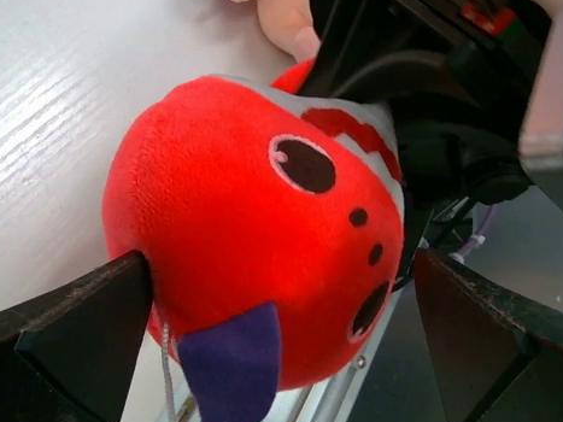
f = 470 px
So how far away from us is point column 62, row 200 in this picture? Reply in plain English.
=> It's about 27.3 cm away.
Point column 397, row 321 — depth? Reply in plain English.
=> Its depth is about 40.5 cm.
What is the distance between the camera and point column 18, row 82? Reply in plain English.
=> I'd say 27.1 cm.
point column 520, row 31 further from lens than point column 23, row 390
Write 1 for yes and 0 for no.
=> 1
Point column 159, row 53 or point column 497, row 298: which one is nearer the camera? Reply in plain English.
=> Point column 497, row 298 is closer to the camera.
Tell me the distance between point column 497, row 298 and point column 520, row 31. Reply in plain English.
=> Approximately 7.0 cm.
How far is point column 159, row 53 away from point column 18, row 82? Reply in plain English.
=> 9.1 cm
